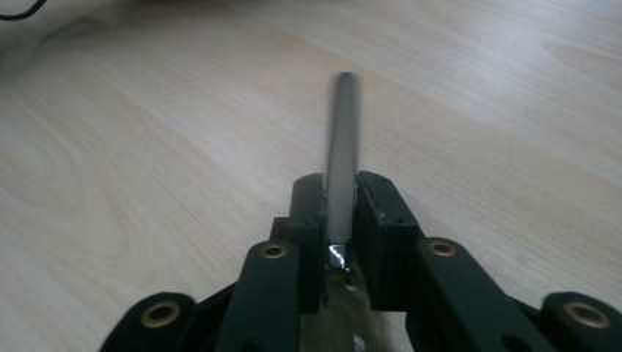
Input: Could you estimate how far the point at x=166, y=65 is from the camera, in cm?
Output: 16.4 cm
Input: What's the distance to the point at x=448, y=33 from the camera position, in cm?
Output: 16.6 cm
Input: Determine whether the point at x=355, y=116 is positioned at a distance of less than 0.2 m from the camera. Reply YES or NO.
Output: YES
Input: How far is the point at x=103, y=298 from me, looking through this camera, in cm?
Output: 10.8 cm
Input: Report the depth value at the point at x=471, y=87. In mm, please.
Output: 147 mm
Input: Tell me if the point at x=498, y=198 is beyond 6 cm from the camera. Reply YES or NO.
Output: YES
